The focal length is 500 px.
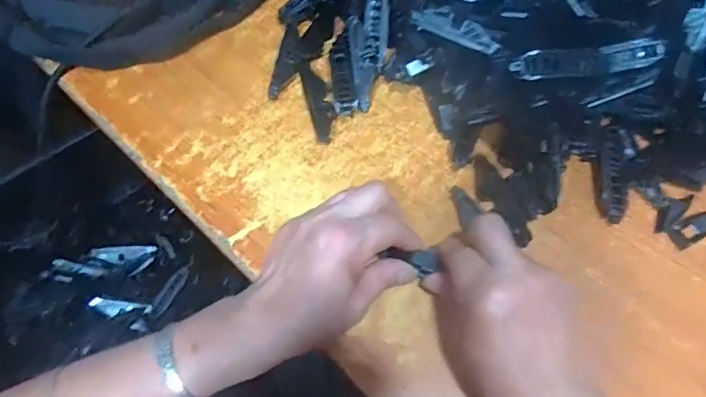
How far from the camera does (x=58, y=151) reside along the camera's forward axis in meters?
0.778

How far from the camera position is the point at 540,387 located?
0.898 feet

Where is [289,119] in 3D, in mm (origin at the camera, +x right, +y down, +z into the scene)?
(-52, -67, 431)

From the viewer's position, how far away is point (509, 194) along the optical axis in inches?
15.11

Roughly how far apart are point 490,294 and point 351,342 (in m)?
0.118

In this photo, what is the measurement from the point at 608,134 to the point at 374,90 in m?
0.200

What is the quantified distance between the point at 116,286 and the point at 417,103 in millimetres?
537

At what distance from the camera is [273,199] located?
1.325 ft

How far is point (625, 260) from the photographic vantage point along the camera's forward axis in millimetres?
366

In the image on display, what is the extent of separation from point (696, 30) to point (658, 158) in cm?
10.8

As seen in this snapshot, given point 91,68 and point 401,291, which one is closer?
point 401,291

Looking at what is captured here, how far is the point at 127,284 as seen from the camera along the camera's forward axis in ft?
2.448

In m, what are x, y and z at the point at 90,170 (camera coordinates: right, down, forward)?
(-0.403, -0.045, 0.829)

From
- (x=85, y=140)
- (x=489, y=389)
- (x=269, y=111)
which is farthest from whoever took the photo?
(x=85, y=140)

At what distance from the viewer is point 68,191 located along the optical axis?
0.819 meters

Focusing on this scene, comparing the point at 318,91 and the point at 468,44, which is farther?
the point at 318,91

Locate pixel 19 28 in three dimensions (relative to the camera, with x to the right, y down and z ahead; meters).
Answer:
(-0.278, -0.143, 0.452)

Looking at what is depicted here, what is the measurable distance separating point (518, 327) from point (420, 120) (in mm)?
209

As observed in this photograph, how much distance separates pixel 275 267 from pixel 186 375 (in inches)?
3.10

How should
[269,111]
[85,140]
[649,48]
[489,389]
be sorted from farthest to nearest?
[85,140] > [269,111] > [649,48] > [489,389]

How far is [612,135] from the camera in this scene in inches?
15.38

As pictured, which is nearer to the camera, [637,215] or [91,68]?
[637,215]

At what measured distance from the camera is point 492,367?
0.282 m
